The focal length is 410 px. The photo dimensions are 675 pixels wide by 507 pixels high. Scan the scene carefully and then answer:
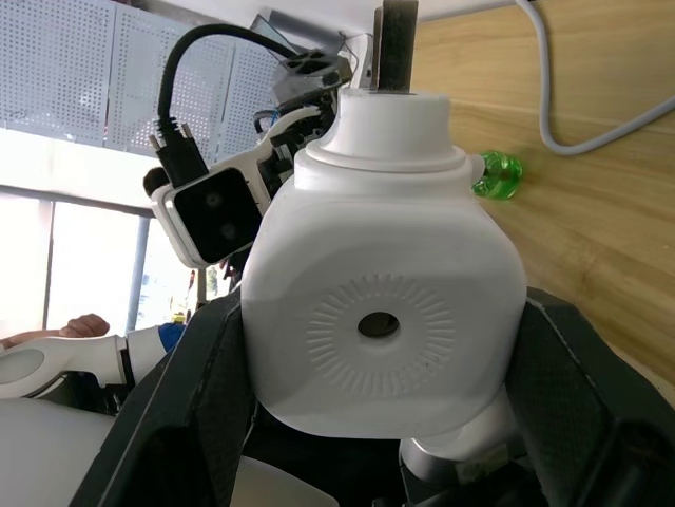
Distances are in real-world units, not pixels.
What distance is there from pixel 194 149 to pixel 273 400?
16.5 centimetres

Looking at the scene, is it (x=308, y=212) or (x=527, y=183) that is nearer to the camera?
(x=308, y=212)

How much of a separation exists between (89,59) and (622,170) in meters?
1.36

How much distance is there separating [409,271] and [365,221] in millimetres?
13

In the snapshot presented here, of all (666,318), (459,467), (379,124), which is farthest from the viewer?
(459,467)

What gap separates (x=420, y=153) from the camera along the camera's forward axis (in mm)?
77

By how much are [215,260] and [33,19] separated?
132.7 centimetres

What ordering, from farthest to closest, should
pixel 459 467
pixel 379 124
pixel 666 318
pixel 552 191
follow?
pixel 459 467, pixel 552 191, pixel 666 318, pixel 379 124

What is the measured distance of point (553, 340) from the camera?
2.92 inches

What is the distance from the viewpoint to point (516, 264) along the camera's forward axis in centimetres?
7.9

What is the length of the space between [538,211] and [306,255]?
1.105 ft

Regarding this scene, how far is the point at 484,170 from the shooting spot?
0.37 m

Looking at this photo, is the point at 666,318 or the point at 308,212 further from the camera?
the point at 666,318

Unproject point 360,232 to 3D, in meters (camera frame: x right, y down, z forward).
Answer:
(0.004, -0.004, 0.074)

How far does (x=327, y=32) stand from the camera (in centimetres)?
88.6

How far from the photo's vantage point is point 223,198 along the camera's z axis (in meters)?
0.21

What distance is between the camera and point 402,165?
0.250 feet

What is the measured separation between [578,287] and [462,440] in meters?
0.20

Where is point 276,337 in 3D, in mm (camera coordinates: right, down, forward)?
(-12, 16, 82)

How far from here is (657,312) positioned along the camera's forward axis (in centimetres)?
26.2

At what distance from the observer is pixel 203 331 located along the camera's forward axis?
7.7cm

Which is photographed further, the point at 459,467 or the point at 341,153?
the point at 459,467

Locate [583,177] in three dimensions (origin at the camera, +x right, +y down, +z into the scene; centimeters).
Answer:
(19.4, -6.1, 32.2)
